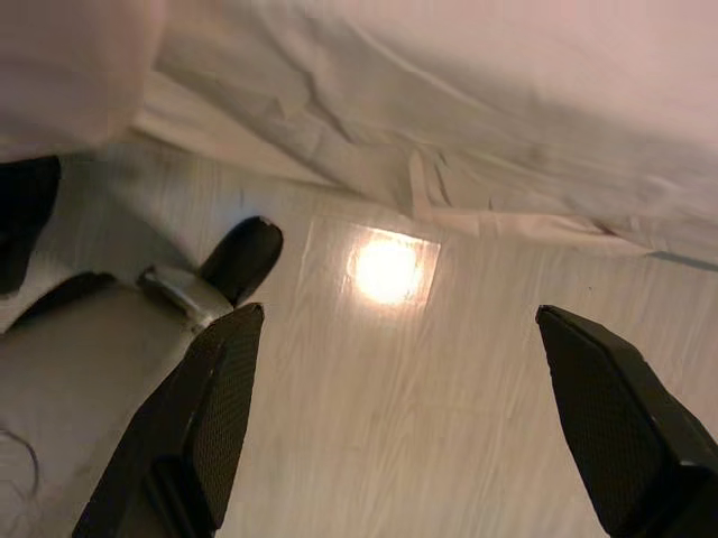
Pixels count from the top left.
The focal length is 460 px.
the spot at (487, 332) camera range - 69.7 cm
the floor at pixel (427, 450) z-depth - 71.6 cm
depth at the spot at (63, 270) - 57.7 cm
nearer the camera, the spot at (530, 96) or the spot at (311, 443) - the spot at (530, 96)
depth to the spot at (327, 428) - 67.5 cm
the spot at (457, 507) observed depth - 74.9 cm
